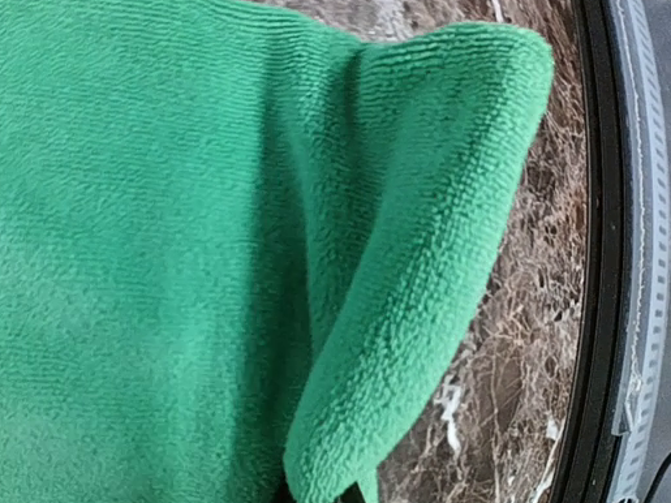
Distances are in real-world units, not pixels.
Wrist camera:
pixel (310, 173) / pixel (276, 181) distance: 0.8 centimeters
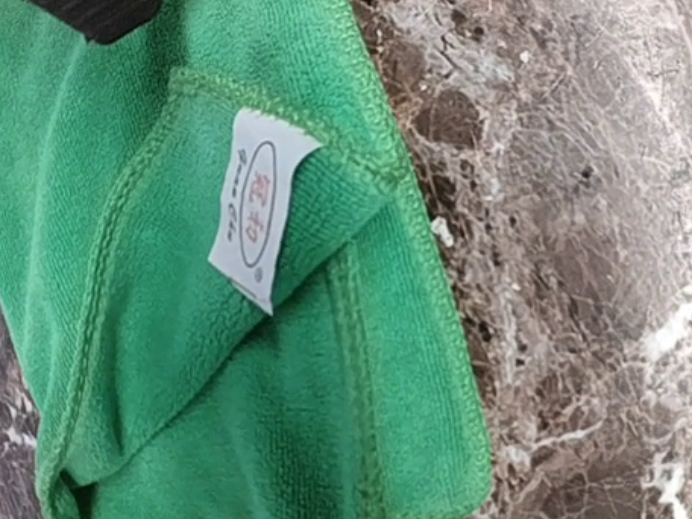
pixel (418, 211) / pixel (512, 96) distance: 4.0 centimeters
